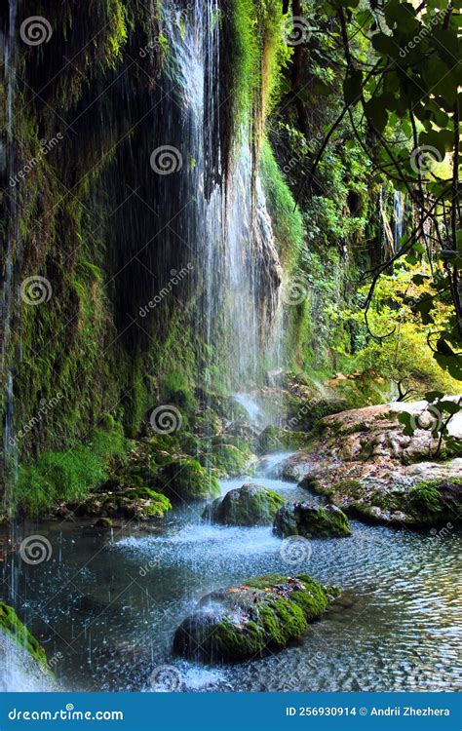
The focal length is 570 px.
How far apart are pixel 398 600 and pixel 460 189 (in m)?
4.24

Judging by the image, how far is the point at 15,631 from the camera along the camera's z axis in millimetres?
3326

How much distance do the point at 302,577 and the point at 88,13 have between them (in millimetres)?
4858

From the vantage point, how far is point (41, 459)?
25.2 ft

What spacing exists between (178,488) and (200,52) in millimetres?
5795

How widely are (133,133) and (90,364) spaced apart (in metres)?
3.34

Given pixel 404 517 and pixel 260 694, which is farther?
pixel 404 517

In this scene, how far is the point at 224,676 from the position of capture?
11.7ft

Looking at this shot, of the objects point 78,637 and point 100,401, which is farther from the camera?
point 100,401

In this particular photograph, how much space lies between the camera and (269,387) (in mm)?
13945

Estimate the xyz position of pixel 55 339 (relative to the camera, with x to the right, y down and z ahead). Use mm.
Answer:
(-2308, -339, 7520)

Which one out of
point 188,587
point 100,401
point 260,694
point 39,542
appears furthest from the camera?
point 100,401

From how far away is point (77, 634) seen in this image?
4164 mm

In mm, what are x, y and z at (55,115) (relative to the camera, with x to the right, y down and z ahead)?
(-1650, -2344, 5375)

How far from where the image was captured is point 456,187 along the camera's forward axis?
122 cm

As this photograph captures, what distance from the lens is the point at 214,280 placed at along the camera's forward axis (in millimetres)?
9820

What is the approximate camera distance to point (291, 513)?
685 cm

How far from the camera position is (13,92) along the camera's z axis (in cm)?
471

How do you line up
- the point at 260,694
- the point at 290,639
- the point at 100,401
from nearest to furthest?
1. the point at 260,694
2. the point at 290,639
3. the point at 100,401

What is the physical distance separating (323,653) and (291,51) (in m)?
8.95

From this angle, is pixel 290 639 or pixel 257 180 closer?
pixel 290 639

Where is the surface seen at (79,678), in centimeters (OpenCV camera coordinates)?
(-93, 193, 353)

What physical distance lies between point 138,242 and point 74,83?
3.42 meters
